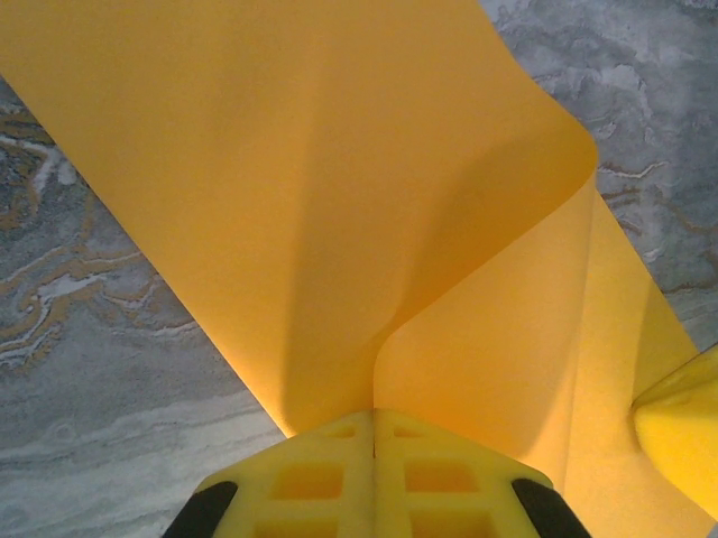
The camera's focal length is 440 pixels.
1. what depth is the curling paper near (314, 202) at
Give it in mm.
~93 millimetres
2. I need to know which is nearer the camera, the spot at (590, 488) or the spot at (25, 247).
the spot at (25, 247)
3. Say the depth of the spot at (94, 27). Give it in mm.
~83 millimetres
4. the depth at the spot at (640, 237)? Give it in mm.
~119 millimetres
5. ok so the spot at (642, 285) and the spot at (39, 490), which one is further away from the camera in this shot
the spot at (642, 285)
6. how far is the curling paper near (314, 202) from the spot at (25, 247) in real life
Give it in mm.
~55 millimetres
